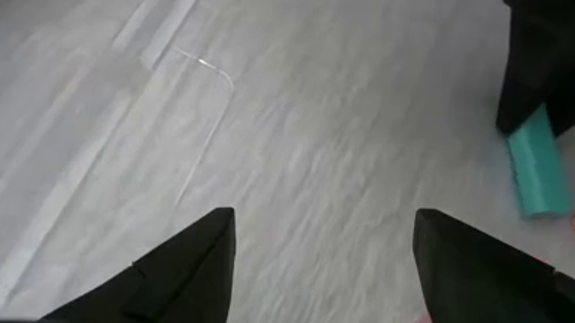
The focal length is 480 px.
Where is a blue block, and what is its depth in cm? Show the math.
Position in the image: (545, 198)
Edges: (528, 120), (548, 216)
Size in pixels = sqrt((548 - 528)**2 + (216 - 120)**2) = 98 px
Real size ~ 5.6 cm
Distance = focal length * real size / size in pixels = 480 * 5.6 / 98 = 27.4 cm
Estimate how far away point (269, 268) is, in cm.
21.9
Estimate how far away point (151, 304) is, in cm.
6.4
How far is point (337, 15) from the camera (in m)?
0.291
